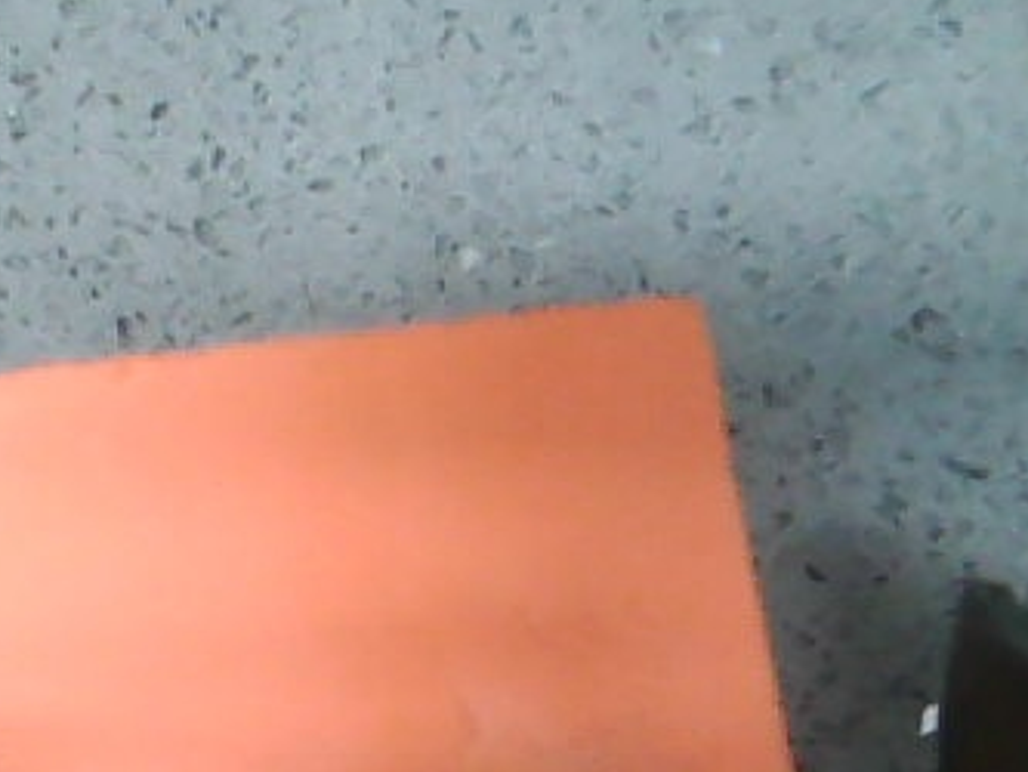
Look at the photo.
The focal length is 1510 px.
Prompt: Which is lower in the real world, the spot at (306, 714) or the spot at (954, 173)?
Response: The spot at (954, 173).

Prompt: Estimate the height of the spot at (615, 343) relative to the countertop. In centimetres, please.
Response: Approx. 6.1 cm.

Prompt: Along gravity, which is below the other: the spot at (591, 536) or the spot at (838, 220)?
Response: The spot at (838, 220).

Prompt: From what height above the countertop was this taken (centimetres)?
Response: Approx. 16.8 cm.

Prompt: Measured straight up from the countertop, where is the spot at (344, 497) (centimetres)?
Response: Approx. 6.1 cm.

